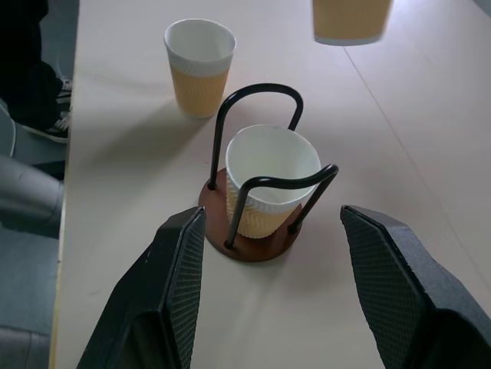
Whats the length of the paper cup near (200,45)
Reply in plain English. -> Looks like 10.5 centimetres.
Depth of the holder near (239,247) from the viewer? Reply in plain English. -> The holder near (239,247) sits about 28.2 centimetres away.
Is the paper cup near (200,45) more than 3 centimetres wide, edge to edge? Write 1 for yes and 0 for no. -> 1
